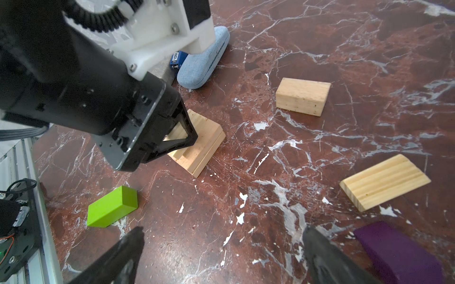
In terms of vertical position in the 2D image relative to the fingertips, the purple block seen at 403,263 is further down.
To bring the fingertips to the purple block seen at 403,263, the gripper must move 135 mm to the right, 39 mm down and 4 mm forward.
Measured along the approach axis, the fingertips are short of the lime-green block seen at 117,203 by 105 mm.
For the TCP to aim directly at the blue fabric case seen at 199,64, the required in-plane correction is 37 mm to the left and 76 mm up.
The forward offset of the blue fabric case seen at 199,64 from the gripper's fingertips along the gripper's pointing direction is 270 mm.
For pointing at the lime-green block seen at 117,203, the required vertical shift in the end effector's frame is down.
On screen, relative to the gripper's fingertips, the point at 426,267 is lower.
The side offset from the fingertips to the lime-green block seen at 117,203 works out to 143 mm to the left.
